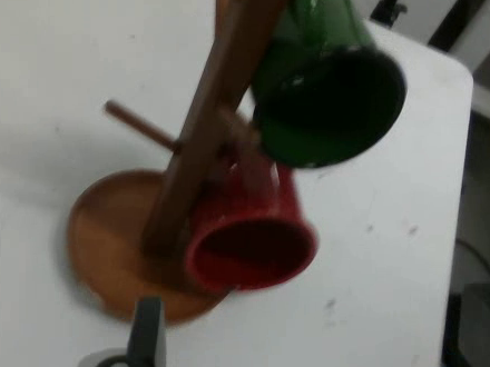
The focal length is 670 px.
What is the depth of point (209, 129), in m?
0.412
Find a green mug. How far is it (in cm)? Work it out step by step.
Pixel: (329, 91)
Edge pixels: (265, 54), (398, 116)
Apparent span = sqrt((398 - 265)^2 + (116 - 54)^2) = 147 px
True span: about 8.0 cm
Depth = focal length * true span / apparent span = 670 * 8.0 / 147 = 36.5 cm
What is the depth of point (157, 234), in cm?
50.6
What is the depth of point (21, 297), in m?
0.500
